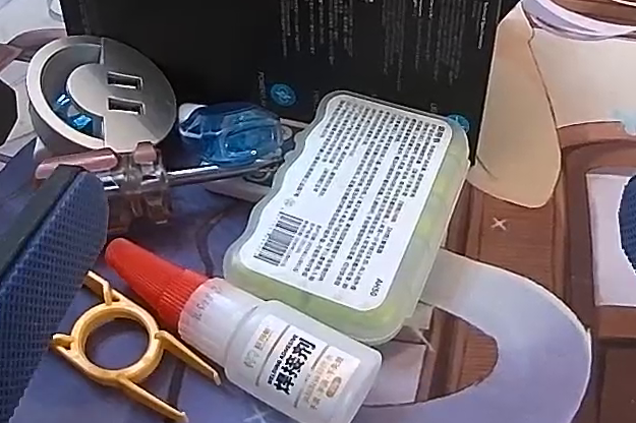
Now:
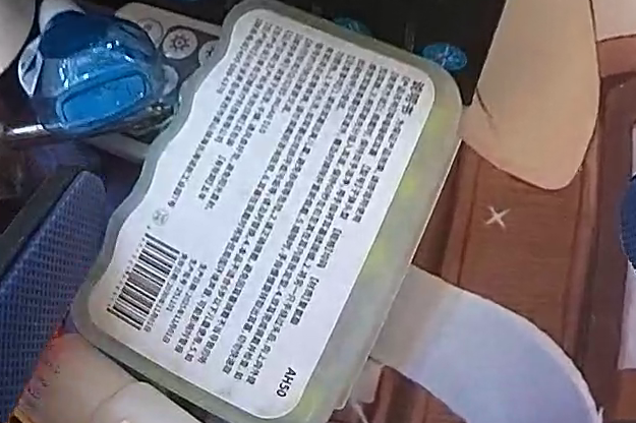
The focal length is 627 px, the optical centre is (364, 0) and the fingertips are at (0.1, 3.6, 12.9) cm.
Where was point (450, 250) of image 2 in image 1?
[470, 240]
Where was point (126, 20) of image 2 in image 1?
[249, 110]
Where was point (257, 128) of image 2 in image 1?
[348, 153]
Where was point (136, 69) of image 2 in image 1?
[271, 124]
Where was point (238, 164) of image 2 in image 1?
[337, 172]
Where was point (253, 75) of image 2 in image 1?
[342, 127]
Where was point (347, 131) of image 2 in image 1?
[402, 152]
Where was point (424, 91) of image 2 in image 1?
[446, 131]
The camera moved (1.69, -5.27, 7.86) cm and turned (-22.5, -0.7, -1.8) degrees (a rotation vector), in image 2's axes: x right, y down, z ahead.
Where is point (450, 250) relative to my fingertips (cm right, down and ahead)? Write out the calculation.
In image 1: (470, 240)
Lens distortion: large, but it mostly cancels out here
Without the rotation = (470, 240) rotated by (22.5, 0.7, 1.8) degrees = (467, -14)
Parallax in y = -14 - 250 = -264 px
Pixels from centre = -14 - 0 = -14 px
Depth = (focal length * move down - pixels from centre * move ahead) / parallax = (627 * (-5.27) - (-14) * 7.86) / (-264) = (-3304.29 - (-110.04)) / (-264) = -3194.25 / (-264) = 12.1 cm
Right of the camera ~ 1.8 cm
Down from the camera ~ 5.2 cm
From the fingertips = (right, down, depth) - fingertips = (1.8, 5.2, 12.1) - (0.1, 3.6, 12.9) = (1.7, 1.6, -0.8) cm
Between the fingers? maybe
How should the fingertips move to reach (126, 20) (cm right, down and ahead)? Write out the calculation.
In image 1: (249, 110)
Lens distortion: small
Without the rotation = (249, 110) rotated by (22.5, 0.7, 1.8) degrees = (256, -143)
Parallax in y = -143 - 20 = -163 px
Pixels from centre = -143 - 0 = -143 px
Depth = (focal length * move down - pixels from centre * move ahead) / parallax = (627 * (-5.27) - (-143) * 7.86) / (-163) = (-3304.29 - (-1123.98)) / (-163) = -2180.31 / (-163) = 13.4 cm
Right of the camera ~ -5.4 cm
Down from the camera ~ 0.5 cm
From the fingertips = (right, down, depth) - fingertips = (-5.4, 0.5, 13.4) - (0.1, 3.6, 12.9) = (-5.5, -3.1, 0.5) cm
Between the fingers? no
